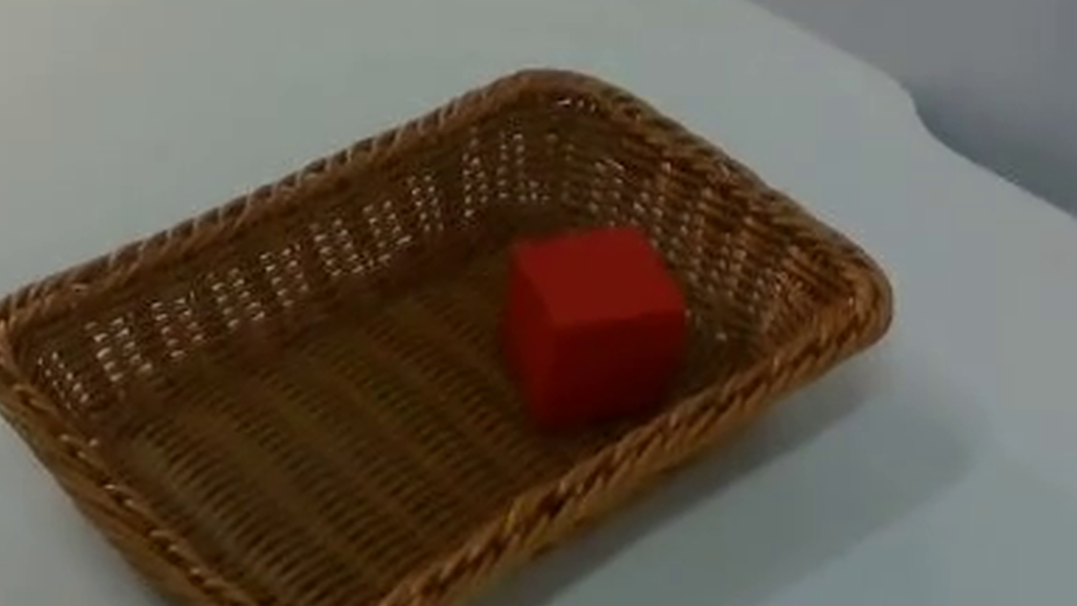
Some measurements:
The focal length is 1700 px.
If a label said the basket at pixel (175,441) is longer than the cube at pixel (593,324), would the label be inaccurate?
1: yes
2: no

2

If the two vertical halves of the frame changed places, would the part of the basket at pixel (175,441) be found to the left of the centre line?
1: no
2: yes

1

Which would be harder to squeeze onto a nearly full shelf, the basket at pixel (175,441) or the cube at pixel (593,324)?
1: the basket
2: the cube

1

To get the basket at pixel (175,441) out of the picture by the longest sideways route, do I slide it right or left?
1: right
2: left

1

